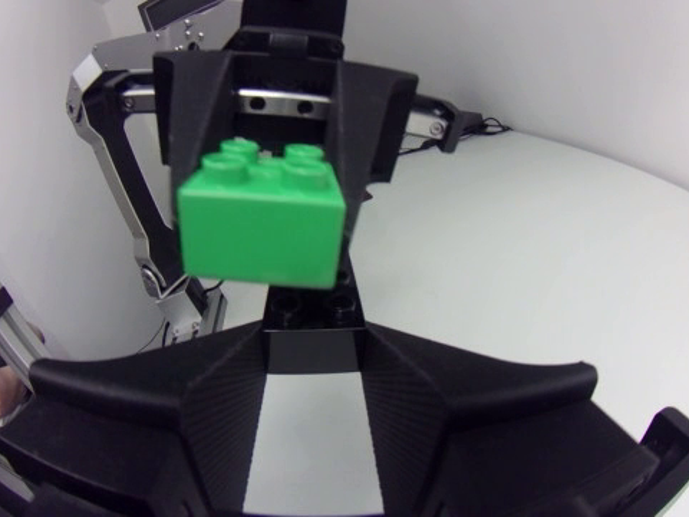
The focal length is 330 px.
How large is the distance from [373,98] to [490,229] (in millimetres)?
462

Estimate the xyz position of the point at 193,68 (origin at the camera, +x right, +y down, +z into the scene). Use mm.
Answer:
(-48, -61, 84)

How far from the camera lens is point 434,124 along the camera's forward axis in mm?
136

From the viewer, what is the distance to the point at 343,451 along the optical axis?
267 millimetres

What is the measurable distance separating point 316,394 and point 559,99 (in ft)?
2.729

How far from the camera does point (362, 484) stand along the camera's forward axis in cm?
23.2

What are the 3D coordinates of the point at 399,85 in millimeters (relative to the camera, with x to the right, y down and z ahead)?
(21, -62, 105)

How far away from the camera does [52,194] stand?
90.2 cm

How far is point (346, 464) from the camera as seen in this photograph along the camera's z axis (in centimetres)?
25.4

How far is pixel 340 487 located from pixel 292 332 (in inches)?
8.90

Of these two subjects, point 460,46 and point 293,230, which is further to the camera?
point 460,46

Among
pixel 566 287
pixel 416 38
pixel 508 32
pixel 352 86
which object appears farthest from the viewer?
pixel 416 38

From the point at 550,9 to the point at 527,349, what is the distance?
2.377 feet

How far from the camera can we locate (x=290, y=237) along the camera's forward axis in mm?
61

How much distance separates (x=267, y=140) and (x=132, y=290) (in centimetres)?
160.2

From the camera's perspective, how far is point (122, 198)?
36.6 cm

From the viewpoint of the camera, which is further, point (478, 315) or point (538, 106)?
point (538, 106)

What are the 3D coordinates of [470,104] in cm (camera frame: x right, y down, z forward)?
(46.4, -54.7, 102.6)

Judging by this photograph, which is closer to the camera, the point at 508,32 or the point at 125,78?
the point at 125,78

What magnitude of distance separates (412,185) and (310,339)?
2.301ft

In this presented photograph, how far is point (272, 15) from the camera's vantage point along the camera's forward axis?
0.111 m

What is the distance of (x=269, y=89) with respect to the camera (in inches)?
4.75

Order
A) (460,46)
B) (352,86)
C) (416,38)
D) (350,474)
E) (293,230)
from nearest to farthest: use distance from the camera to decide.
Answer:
1. (293,230)
2. (352,86)
3. (350,474)
4. (460,46)
5. (416,38)
